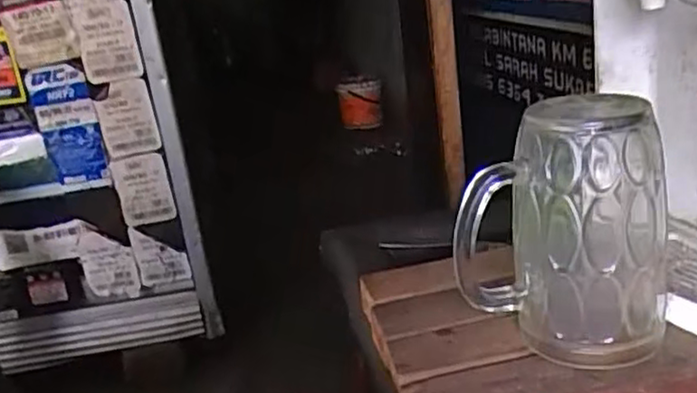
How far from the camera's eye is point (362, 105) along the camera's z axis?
268.7 centimetres

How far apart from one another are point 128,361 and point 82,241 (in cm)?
20.6

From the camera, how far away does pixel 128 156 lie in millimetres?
1019

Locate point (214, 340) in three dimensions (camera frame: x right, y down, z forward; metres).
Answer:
(-0.220, 0.236, 1.124)

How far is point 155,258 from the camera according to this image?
3.539 feet

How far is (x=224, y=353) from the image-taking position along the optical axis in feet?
3.673

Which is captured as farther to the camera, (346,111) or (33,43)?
(346,111)

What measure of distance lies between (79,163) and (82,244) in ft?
0.431

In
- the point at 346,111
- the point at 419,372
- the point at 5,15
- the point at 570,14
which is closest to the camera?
the point at 419,372

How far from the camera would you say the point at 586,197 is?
12.51 inches

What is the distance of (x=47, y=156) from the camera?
1007mm

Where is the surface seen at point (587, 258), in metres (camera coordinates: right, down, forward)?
(0.115, 0.030, 0.328)

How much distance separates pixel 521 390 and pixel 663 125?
0.215 m

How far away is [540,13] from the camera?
119.2cm

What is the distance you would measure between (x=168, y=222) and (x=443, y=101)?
0.542 metres

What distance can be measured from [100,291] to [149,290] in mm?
78

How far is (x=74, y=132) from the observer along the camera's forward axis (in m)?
0.997

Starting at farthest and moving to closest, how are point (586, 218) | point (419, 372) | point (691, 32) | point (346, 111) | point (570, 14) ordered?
point (346, 111) > point (570, 14) > point (691, 32) > point (419, 372) > point (586, 218)

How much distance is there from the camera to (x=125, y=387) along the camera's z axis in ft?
3.572

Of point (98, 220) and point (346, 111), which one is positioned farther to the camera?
point (346, 111)

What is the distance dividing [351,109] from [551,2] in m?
1.640

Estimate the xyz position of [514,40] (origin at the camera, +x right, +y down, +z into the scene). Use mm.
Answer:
(312, -293, 1283)
